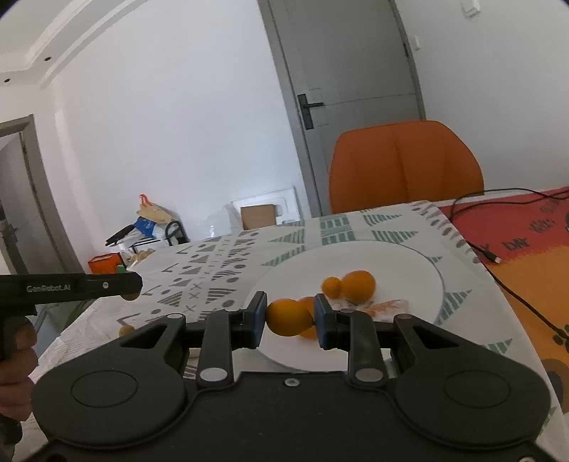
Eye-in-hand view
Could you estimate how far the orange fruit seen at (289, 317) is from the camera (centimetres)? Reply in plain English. I'd say 11.7 cm.
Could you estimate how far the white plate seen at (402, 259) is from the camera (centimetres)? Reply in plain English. I'd say 29.0 cm.
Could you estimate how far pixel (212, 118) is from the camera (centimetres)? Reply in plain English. I'd say 164.9 cm.
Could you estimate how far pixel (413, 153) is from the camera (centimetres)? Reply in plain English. I'd say 72.9 cm.
